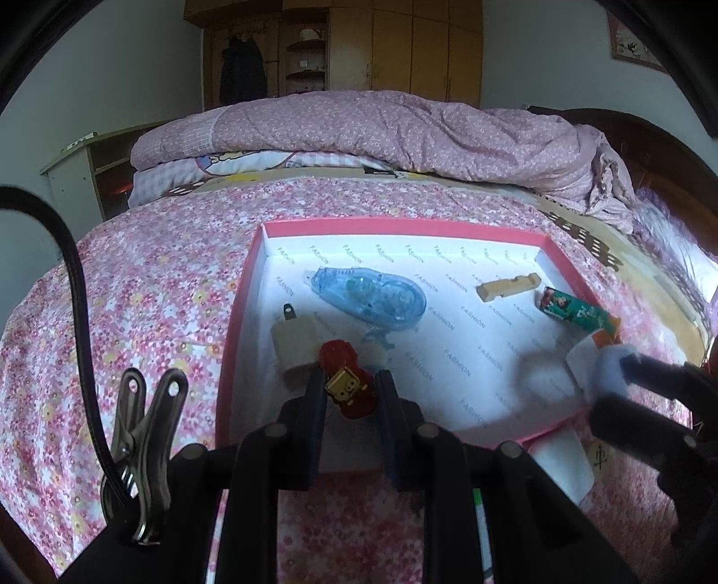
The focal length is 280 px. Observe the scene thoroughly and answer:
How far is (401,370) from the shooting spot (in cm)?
15.7

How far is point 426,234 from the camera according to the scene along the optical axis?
8.91 inches

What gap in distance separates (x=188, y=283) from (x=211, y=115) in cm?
66.5

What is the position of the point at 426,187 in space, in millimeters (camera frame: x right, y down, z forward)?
(149, -225, 467)

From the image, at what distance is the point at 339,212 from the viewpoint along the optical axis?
328 mm

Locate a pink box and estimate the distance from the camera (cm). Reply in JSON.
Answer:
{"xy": [242, 288], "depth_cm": 15.7}

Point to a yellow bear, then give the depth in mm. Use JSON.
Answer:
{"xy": [348, 380], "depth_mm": 114}

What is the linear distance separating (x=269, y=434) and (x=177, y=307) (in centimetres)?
15.2

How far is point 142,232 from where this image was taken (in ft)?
0.926

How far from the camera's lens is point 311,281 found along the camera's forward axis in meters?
0.199

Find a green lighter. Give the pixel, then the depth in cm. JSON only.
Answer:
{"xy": [578, 312], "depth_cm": 16.7}

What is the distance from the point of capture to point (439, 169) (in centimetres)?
58.9

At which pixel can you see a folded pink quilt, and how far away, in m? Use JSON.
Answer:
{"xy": [359, 130], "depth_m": 0.569}

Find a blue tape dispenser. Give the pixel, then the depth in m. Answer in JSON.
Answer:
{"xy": [369, 297], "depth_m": 0.178}

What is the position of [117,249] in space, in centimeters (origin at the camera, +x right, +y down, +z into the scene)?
(-30.1, -7.6, 26.0)

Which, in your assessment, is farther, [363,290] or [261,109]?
[261,109]

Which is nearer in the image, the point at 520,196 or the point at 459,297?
the point at 459,297

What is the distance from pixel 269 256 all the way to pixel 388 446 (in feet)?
0.602

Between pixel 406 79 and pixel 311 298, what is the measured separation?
2917mm

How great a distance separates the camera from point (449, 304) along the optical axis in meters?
0.195

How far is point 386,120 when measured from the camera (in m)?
0.591

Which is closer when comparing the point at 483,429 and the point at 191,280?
the point at 483,429

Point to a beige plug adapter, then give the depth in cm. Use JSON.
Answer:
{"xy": [294, 344], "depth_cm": 13.6}
